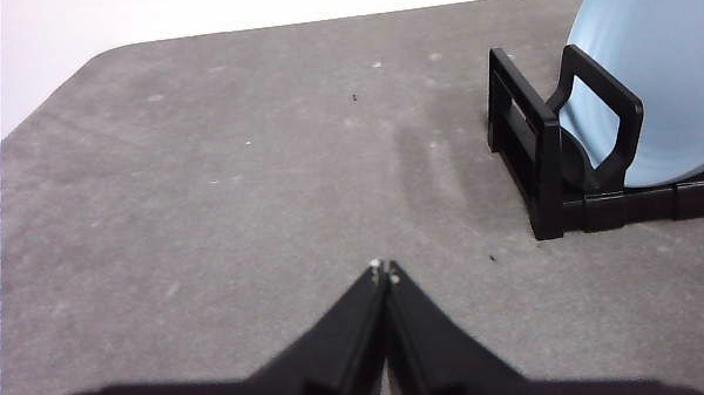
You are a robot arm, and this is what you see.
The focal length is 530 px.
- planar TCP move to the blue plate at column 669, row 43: right 18.5 centimeters / up 2.8 centimeters
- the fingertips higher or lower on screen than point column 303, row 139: lower
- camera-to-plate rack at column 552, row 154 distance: 29.0 centimeters
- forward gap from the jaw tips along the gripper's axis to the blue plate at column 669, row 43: 24.0 centimeters
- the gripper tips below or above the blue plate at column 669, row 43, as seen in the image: below
